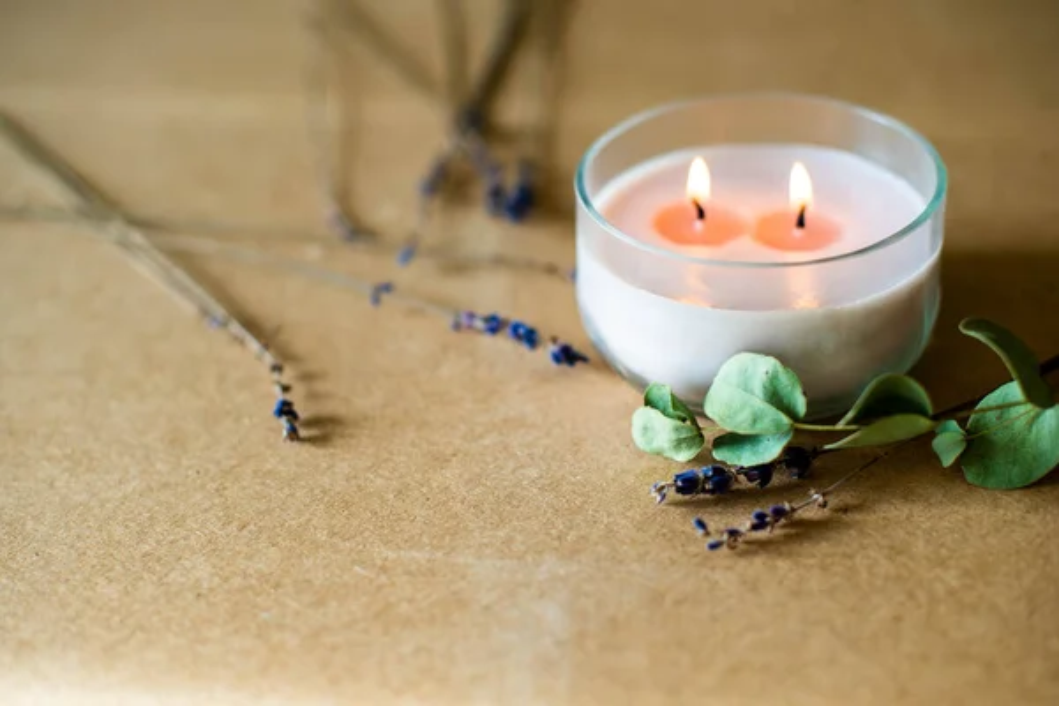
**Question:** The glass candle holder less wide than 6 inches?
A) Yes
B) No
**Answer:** A) Yes

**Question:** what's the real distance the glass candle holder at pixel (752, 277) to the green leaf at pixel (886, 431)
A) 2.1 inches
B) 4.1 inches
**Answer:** A) 2.1 inches

